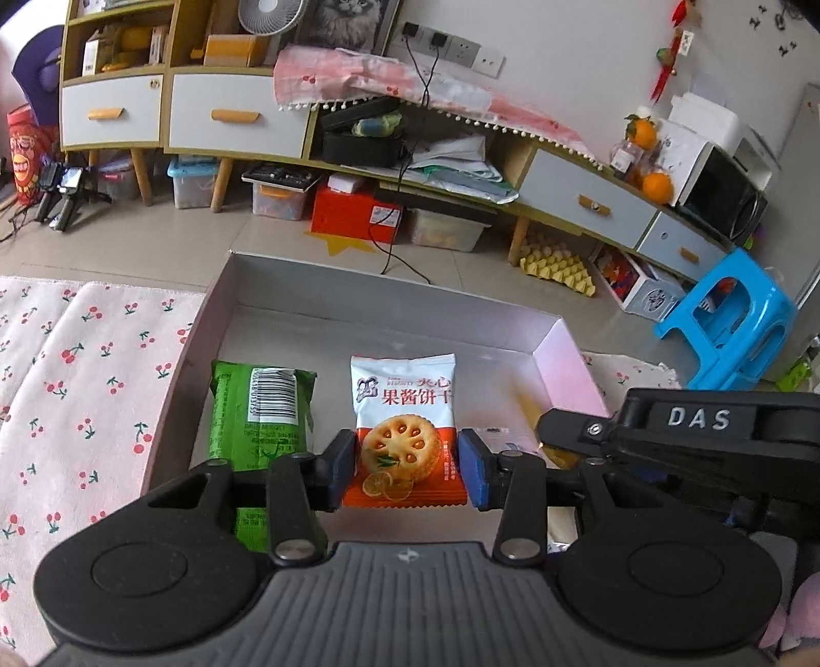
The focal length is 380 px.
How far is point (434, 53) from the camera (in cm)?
82.1
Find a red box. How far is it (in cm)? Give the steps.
Position in the image: (354, 211)
Endpoints: (313, 207), (399, 222)
Span in pixels = sqrt((399 - 313)^2 + (222 - 207)^2) = 87 px
Real span: about 22.3 cm
Distance = focal length * real span / span in pixels = 380 * 22.3 / 87 = 97.4 cm
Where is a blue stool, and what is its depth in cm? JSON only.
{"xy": [733, 324], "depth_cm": 103.3}
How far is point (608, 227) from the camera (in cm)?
97.8
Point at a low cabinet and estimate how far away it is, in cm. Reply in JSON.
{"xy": [231, 118], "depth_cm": 69.1}
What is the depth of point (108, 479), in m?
0.140
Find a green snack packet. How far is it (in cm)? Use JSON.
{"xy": [259, 421], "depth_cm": 14.6}
